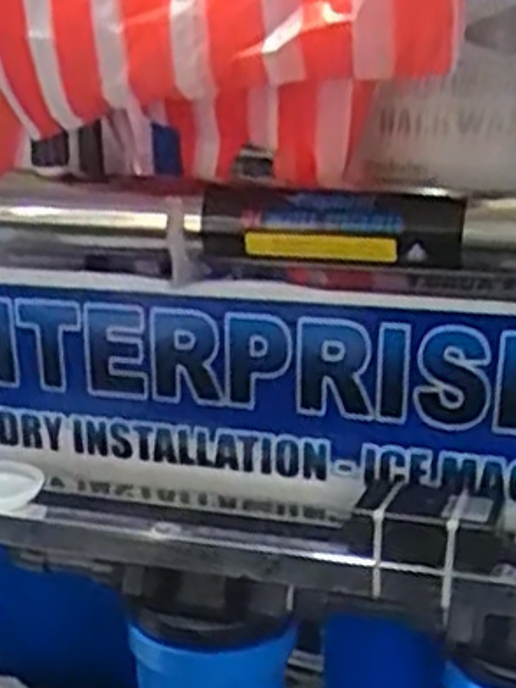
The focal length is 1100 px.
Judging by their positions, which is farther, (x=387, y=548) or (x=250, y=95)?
(x=250, y=95)

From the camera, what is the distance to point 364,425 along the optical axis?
817 millimetres

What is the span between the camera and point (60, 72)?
30.68 inches

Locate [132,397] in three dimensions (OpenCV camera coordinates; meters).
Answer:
(-0.099, 0.043, 0.875)

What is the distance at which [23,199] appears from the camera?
86.0 centimetres

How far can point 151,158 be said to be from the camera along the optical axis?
947mm

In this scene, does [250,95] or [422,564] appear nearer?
[422,564]

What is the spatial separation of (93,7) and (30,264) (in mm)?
205

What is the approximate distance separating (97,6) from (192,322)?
0.730ft

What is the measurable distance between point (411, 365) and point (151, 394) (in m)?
0.21

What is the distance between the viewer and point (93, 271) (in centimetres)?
85.7

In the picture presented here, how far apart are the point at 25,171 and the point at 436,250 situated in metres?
0.33

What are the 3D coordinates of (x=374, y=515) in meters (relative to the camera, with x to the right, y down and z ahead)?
(0.077, 0.113, 0.718)

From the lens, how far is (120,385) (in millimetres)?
877

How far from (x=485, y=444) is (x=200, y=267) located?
9.63 inches

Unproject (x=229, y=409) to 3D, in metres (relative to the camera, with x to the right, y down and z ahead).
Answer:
(-0.022, 0.051, 0.850)

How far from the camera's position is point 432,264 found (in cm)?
75.7

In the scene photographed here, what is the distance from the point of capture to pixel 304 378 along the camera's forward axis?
32.61 inches

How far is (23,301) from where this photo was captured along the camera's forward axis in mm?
879

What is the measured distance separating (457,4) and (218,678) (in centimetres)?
48.0
